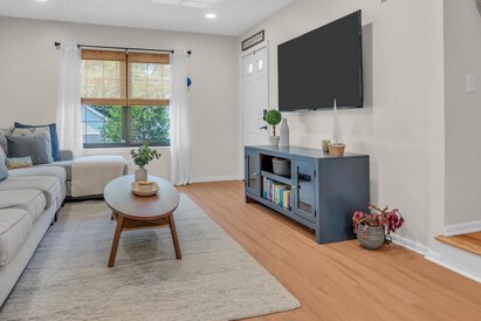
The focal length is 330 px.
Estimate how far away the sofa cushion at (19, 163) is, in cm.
383.6
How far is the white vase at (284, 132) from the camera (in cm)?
394.5
